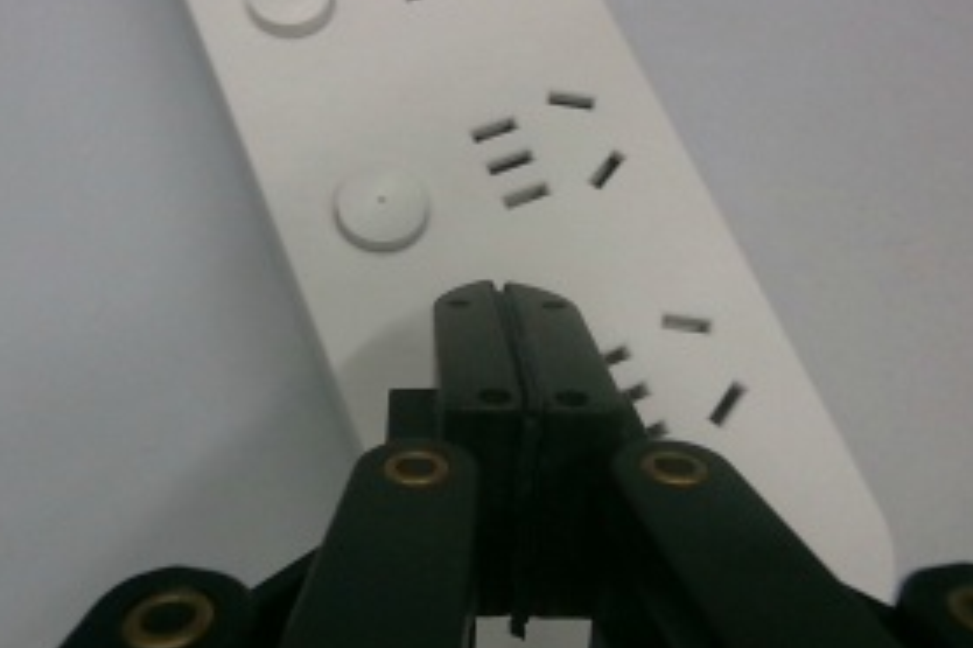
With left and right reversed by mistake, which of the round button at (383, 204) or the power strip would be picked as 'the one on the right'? the round button
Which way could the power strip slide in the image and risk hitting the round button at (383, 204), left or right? left
